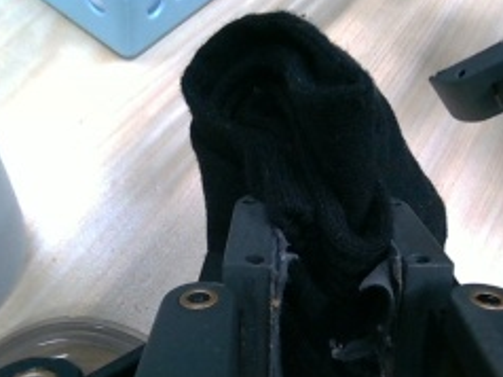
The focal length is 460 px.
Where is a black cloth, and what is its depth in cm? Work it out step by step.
Location: (299, 140)
Edges: (239, 19), (370, 336)
Apparent size = √((370 − 239)² + (336 − 19)²) = 343 px
Actual size ≈ 6.7 cm
Depth = focal length × actual size / apparent size = 460 × 6.7 / 343 = 9.0 cm
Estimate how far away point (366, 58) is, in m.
0.218
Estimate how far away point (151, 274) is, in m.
0.151
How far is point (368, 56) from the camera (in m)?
0.218
